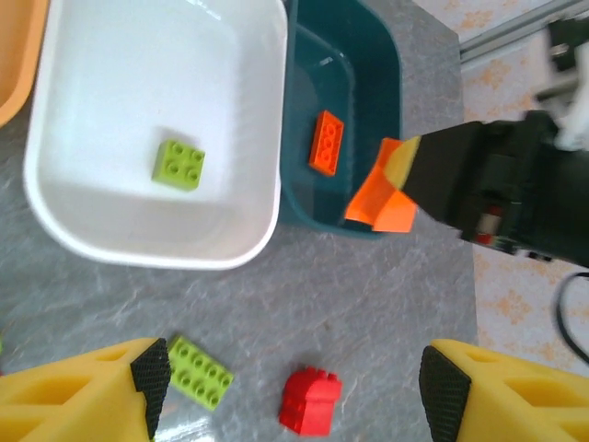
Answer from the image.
(1) How far away does the white rounded plastic tub near <119, 74> sit from the point where this was shot, in centimetres?
Solution: 27.5 centimeters
(2) Up or down from the gripper's aim in the wrist cam: how far to the white rounded plastic tub near <119, 74>, in centimetres?
Solution: up 5.4 centimeters
(3) Left of the end effector or right of it, where's the white rounded plastic tub near <119, 74>?
Solution: left
